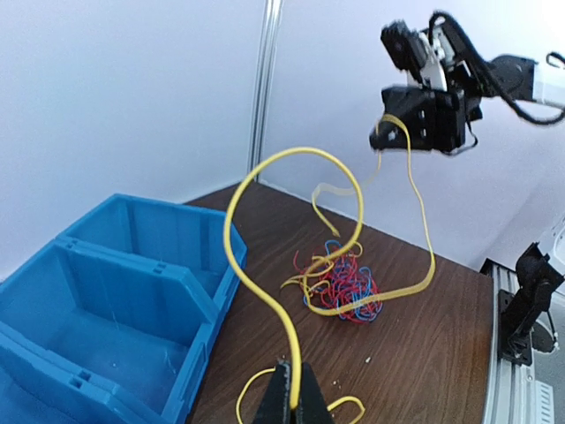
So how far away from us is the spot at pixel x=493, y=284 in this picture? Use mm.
about 534 mm
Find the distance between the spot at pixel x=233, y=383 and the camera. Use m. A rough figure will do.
about 0.31 m
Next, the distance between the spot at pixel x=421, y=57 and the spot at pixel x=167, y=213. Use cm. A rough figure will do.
about 40 cm
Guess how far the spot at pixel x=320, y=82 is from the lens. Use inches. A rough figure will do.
about 28 in
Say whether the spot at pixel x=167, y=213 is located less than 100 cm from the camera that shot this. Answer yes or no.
yes
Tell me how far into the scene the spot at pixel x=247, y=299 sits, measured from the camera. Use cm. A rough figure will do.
about 43 cm
